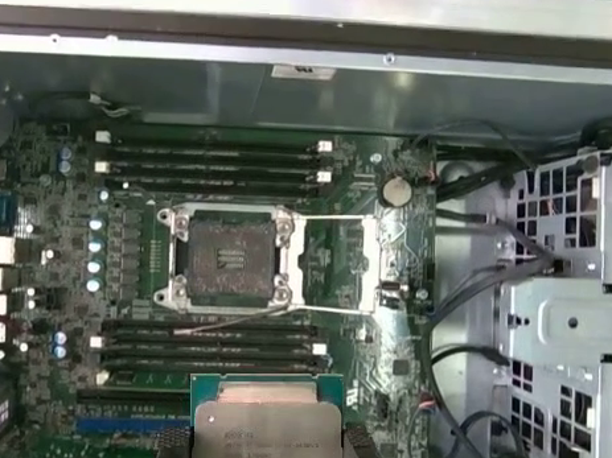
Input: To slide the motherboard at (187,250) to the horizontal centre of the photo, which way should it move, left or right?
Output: Right
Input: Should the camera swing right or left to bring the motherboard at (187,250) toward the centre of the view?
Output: Left
